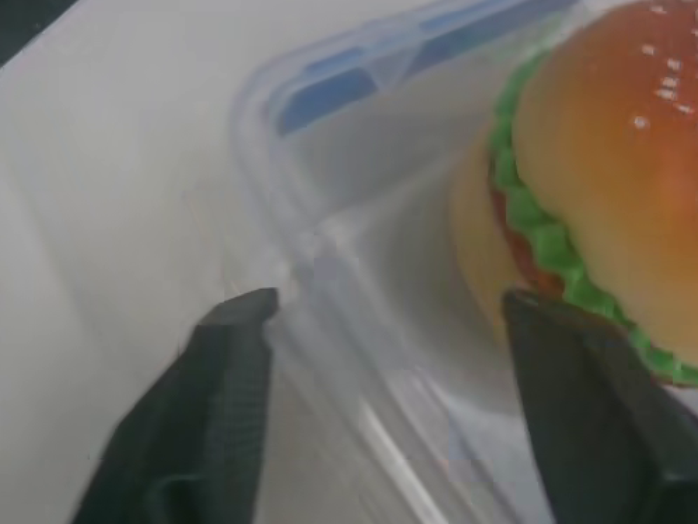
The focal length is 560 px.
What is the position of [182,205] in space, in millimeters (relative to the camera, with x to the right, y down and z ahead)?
(-40, -14, 135)

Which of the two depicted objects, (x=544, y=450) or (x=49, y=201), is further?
(x=49, y=201)

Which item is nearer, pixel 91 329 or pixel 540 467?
pixel 540 467

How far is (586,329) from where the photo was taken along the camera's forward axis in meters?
0.08

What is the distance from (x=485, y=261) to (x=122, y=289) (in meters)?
0.09

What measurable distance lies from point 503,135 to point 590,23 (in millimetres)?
35

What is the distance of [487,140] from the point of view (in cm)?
13.7

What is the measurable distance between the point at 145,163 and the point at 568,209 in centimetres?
10.0

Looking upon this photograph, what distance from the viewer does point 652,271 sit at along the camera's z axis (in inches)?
4.00

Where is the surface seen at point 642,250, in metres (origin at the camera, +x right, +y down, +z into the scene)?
(0.054, -0.002, 0.101)

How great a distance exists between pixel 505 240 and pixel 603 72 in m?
0.04

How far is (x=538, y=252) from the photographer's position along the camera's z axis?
0.11 m

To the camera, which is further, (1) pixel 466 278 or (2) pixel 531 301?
(1) pixel 466 278

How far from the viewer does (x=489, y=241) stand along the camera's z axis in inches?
5.06

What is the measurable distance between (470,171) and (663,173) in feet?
0.16

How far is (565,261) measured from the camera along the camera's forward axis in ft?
0.36

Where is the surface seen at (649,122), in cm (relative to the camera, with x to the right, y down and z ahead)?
(5.4, -2.5, 9.7)

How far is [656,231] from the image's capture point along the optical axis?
0.316 feet

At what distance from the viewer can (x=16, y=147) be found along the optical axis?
13.5cm

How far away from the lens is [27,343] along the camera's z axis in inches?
4.69

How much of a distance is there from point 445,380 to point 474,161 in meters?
0.06
